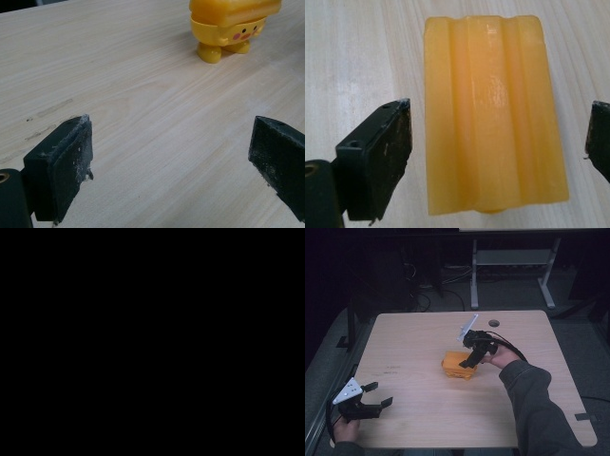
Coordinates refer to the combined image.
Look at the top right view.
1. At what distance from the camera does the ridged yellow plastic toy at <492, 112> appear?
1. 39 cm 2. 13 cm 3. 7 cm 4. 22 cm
2
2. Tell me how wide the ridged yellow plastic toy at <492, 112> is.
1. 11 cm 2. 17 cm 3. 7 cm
3
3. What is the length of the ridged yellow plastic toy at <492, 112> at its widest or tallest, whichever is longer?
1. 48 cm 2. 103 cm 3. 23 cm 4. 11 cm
4
